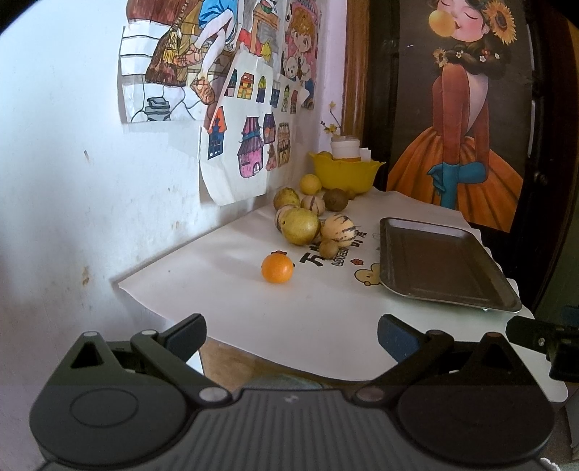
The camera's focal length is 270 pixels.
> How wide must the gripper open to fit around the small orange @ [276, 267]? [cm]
About 3.5 cm.
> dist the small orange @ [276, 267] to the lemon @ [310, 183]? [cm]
About 42.8 cm.
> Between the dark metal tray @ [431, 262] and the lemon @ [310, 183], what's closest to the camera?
The dark metal tray.
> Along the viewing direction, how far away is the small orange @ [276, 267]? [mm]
About 289 mm.
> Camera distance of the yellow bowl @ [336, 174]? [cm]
About 68.3 cm.
